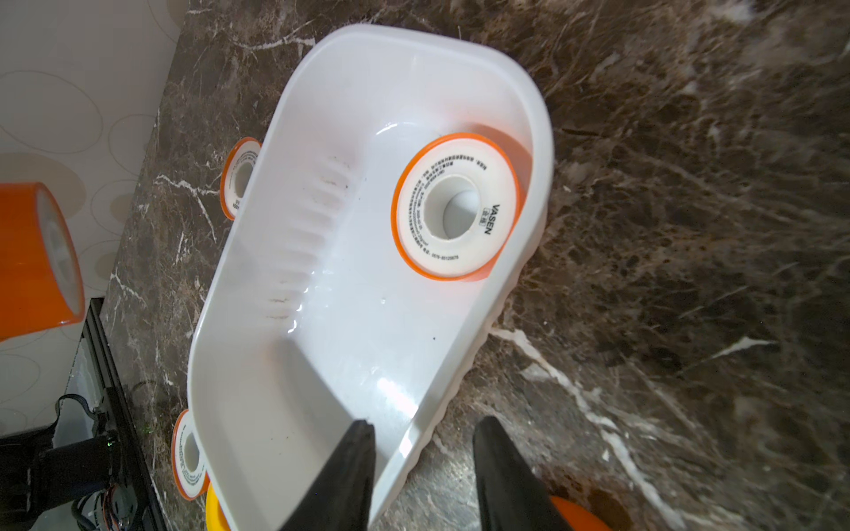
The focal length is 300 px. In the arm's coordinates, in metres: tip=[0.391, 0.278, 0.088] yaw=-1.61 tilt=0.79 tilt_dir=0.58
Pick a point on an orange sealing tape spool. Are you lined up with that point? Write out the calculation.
Orange sealing tape spool: pixel (458, 192)
Spot straight below the gripper: (495, 386)
Offset right in the image ≈ -0.010 m
Offset up in the image ≈ 0.094 m
Image right, in the arm's axes = (cos(yaw), sin(yaw)) = (cos(-1.61), sin(-1.61)) = (-0.039, -0.999)
Image up, in the arm's axes = (-sin(yaw), cos(yaw)) = (0.999, -0.039)
Move = offset right * image right + offset up * image up = -0.010 * (-0.039, -0.999) + 0.094 * (0.999, -0.039) = (0.094, 0.006) m
New position = tip + move = (0.391, 0.278) + (0.094, 0.006) = (0.485, 0.284) m
Distance to move = sqrt(0.094^2 + 0.006^2) = 0.094 m
Lined up (within 0.02 m)? 0.094 >= 0.02, so no
